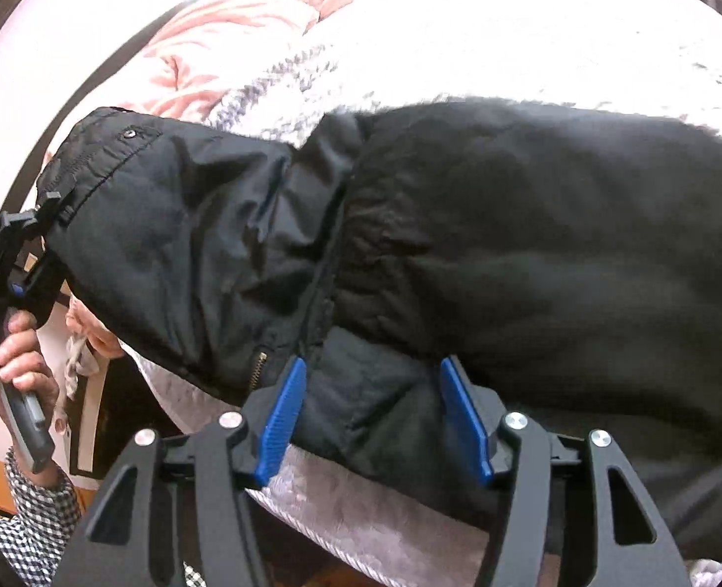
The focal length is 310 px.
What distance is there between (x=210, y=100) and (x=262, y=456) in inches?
27.86

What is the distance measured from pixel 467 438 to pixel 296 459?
5.63 inches

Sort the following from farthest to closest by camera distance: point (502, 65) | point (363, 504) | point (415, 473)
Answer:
point (502, 65), point (363, 504), point (415, 473)

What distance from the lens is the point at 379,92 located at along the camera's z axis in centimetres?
30.5

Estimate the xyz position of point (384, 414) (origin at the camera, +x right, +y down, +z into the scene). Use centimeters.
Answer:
(1.1, 5.8, 13.7)

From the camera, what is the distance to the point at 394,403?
0.138 metres

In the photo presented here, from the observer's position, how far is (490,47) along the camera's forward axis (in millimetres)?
308

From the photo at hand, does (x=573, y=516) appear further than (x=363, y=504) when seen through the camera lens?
No

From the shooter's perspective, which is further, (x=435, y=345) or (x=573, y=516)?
(x=435, y=345)

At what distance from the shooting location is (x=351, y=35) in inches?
19.05

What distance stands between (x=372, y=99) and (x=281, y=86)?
322mm

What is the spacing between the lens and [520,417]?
7.3cm

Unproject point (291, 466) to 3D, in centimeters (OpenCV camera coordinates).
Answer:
(-4.9, 11.8, 18.1)

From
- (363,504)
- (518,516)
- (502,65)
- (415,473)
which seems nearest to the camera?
(518,516)

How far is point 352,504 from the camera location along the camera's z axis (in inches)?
6.04

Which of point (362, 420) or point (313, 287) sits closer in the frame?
point (362, 420)

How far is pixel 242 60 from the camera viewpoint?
0.571 metres

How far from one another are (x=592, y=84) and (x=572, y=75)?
0.033 meters

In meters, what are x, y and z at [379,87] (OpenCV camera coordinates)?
(0.020, -0.252, 0.313)

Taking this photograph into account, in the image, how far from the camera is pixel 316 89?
39.9 centimetres

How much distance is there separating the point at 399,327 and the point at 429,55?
14.38 inches

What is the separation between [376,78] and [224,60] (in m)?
0.509

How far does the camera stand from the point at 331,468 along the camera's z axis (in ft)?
0.556
